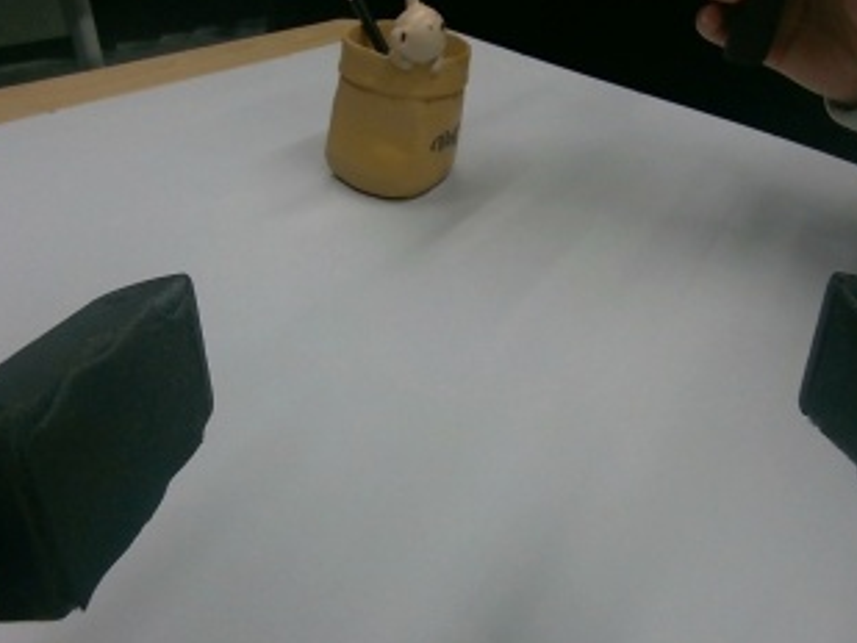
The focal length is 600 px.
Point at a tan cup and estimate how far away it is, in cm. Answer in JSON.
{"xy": [392, 142], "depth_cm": 32.8}
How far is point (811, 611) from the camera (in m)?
0.193
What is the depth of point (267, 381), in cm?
23.3
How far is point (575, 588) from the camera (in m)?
0.187
